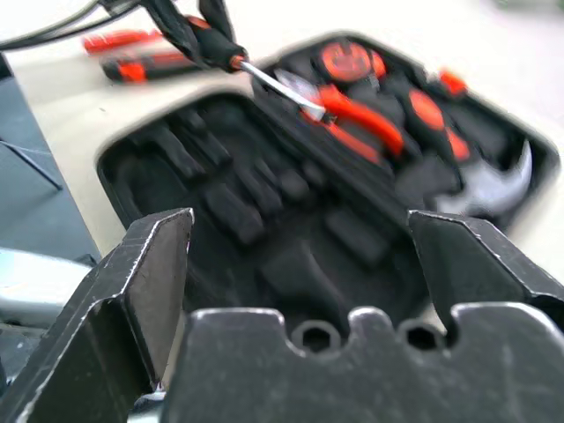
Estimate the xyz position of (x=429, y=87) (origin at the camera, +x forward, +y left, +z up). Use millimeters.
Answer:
(316, -138, 110)

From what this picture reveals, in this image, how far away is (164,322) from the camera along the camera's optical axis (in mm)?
72

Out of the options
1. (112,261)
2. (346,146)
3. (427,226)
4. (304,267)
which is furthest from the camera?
(346,146)

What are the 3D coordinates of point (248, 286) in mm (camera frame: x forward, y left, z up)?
(222, 18, -50)

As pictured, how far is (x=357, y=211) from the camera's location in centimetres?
24.9

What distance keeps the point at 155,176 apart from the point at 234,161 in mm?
65

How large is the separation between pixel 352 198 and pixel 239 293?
0.340 feet

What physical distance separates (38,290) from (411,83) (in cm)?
45.9

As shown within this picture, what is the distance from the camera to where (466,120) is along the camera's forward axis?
0.967 feet

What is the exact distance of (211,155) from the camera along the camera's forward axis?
0.285m

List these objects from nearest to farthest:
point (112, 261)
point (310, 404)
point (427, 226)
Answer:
point (310, 404)
point (112, 261)
point (427, 226)

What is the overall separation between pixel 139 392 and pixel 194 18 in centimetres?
33.2

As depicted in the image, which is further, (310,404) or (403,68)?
(403,68)

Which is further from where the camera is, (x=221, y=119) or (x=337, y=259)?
(x=221, y=119)

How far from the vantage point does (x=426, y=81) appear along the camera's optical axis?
31.8cm

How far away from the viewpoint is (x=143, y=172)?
0.283m

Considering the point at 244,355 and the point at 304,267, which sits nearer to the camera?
the point at 244,355

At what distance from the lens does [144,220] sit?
0.261ft

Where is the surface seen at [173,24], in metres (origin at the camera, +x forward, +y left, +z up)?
(0.298, 0.090, 0.158)

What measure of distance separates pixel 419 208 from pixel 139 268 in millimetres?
216

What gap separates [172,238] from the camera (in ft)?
0.275

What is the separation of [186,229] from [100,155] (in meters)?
0.205

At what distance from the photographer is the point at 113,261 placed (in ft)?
0.211
